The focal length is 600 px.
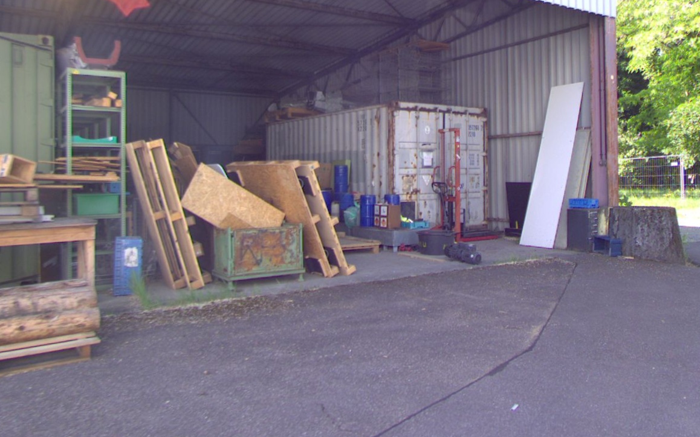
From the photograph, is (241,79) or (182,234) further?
(241,79)

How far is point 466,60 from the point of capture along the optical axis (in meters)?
13.1

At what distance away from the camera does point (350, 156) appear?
1259 cm

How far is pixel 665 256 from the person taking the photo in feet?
29.4

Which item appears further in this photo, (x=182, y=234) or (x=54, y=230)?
(x=182, y=234)

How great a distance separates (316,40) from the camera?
1624cm

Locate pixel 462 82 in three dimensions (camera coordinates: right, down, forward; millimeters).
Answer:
(2557, -2963, 13302)

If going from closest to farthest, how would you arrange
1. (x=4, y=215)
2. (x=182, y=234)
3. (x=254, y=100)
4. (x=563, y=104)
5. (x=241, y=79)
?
1. (x=4, y=215)
2. (x=182, y=234)
3. (x=563, y=104)
4. (x=241, y=79)
5. (x=254, y=100)

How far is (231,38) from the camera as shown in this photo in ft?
49.9

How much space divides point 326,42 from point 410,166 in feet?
21.5

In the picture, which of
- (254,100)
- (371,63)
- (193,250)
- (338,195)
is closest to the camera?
(193,250)

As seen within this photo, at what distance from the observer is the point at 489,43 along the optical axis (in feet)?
40.9

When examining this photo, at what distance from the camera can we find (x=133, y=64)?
58.3ft

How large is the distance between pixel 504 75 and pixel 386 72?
2.84m

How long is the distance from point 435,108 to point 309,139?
3.65 metres

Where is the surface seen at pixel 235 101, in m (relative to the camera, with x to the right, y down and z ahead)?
(-4.02, -4.00, 21.35)

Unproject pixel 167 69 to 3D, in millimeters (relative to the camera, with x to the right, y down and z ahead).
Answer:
(-5545, -4399, 18446)

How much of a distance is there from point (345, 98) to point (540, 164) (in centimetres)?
542

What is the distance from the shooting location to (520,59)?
11800 mm

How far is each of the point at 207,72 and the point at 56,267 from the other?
12561mm

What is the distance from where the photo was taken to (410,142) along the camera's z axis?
1144 centimetres

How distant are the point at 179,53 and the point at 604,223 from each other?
12.0 m

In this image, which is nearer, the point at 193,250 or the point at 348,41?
the point at 193,250
